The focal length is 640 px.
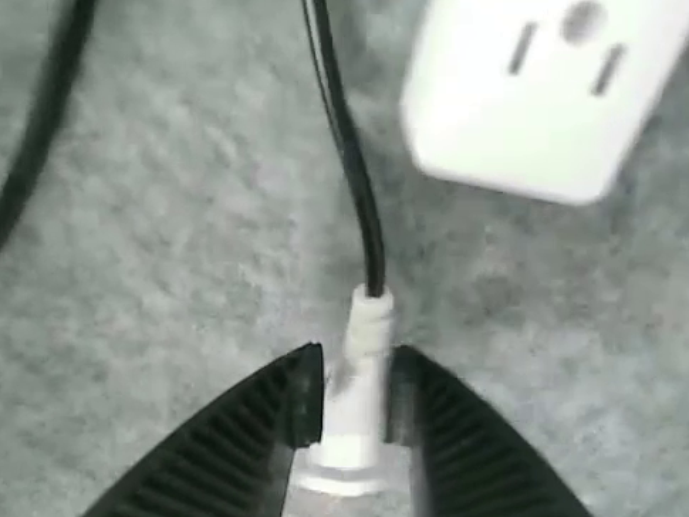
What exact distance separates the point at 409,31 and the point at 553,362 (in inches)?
2.84

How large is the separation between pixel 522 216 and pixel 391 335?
3.4 cm

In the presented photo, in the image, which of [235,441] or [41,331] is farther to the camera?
[41,331]

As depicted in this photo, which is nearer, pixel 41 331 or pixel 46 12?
pixel 46 12

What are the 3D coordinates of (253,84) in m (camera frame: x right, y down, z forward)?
(-0.015, -0.029, 0.107)

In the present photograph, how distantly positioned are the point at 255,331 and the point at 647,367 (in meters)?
0.081

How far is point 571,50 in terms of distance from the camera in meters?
0.081

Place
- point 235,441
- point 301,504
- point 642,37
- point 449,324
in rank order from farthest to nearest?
point 301,504, point 449,324, point 235,441, point 642,37

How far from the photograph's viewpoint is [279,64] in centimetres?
10.5

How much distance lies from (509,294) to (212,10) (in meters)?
0.073

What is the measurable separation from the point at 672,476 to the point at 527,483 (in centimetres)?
7.4

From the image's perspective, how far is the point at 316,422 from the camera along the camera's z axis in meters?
0.118

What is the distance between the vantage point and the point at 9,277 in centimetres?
12.7

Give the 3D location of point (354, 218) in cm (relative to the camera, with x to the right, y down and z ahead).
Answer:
(0.2, -0.7, 11.7)

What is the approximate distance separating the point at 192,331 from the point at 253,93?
5.1cm

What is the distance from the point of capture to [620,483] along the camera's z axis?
0.146 meters

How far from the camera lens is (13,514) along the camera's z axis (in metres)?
0.160

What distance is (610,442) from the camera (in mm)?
140

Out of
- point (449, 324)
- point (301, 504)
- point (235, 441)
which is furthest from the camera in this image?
point (301, 504)

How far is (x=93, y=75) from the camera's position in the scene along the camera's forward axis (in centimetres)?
10.8

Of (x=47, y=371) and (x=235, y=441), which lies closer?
(x=235, y=441)

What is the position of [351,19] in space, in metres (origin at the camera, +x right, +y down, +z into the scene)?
(0.001, -0.038, 0.101)

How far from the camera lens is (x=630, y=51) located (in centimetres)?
8.1
